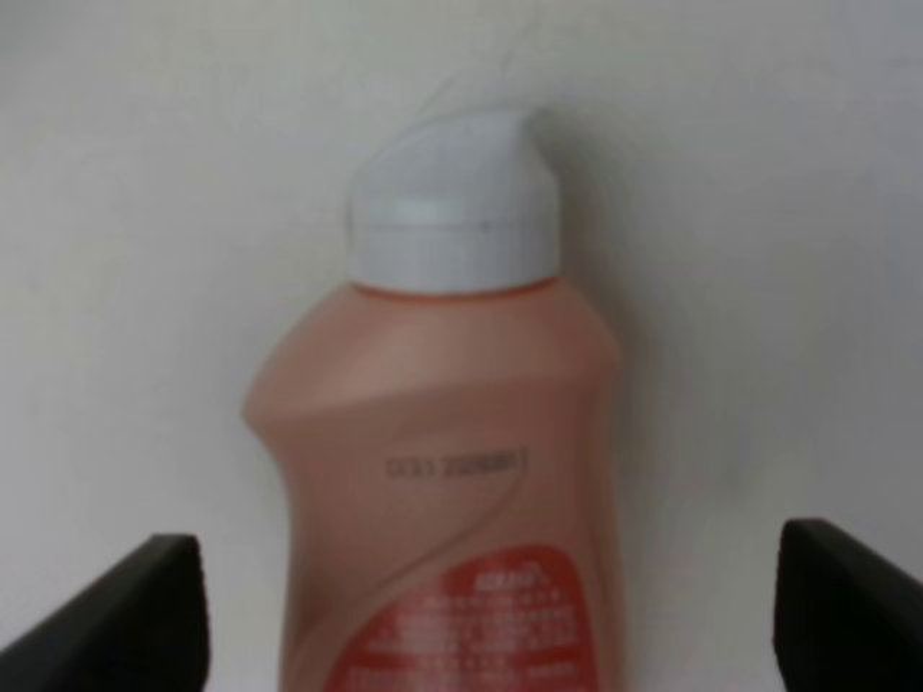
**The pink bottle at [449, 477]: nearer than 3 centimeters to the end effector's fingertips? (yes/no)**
yes

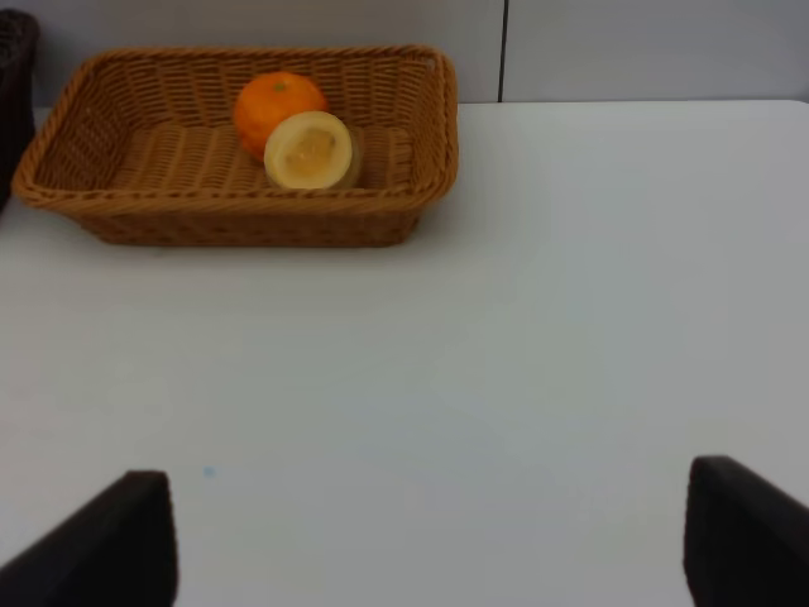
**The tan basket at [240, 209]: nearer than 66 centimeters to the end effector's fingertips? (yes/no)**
yes

